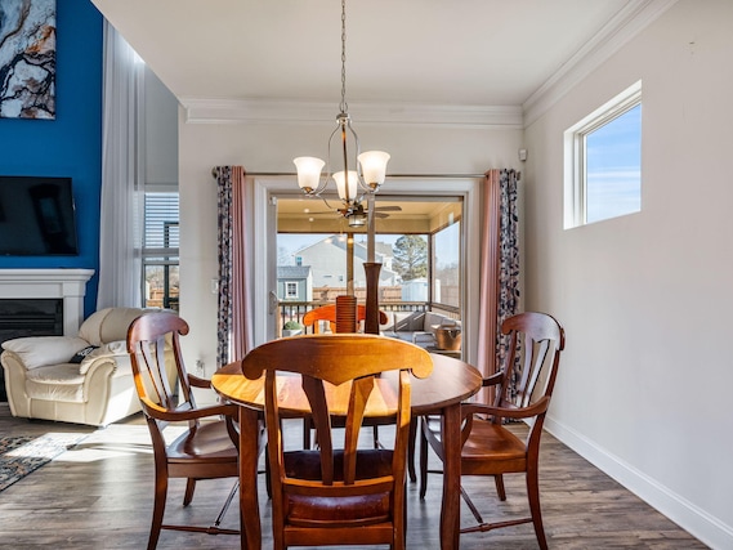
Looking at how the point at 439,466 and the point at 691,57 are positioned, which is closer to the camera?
the point at 691,57

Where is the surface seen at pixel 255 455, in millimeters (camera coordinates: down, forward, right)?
(609, 1474, -375)

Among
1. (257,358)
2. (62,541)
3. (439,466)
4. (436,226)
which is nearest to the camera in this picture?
(257,358)

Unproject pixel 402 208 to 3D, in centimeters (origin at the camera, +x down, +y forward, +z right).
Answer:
(-63, 415, 34)

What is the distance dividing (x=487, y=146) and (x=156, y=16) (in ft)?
8.92

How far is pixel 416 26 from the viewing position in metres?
2.66

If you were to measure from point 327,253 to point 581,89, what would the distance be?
2.42 metres

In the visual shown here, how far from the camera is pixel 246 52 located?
2969mm

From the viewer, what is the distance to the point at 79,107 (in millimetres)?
4521

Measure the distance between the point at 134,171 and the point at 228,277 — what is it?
73.7 inches

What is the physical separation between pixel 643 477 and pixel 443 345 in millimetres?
2145

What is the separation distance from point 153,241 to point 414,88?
10.3 feet

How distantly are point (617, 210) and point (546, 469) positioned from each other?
1.70m

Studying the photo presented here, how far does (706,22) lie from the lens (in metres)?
2.05

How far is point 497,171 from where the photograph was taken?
3709 millimetres

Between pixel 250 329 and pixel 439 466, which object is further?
pixel 250 329

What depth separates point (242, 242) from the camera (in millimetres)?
3664

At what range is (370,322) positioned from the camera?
2061 mm

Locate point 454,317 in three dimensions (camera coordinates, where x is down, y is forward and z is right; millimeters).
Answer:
(411, 4246, 844)

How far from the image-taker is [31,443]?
3.12 metres

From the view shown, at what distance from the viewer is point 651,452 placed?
2373 millimetres

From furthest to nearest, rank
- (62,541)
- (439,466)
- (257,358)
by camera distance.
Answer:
(439,466) > (62,541) > (257,358)

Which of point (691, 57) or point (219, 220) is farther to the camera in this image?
point (219, 220)
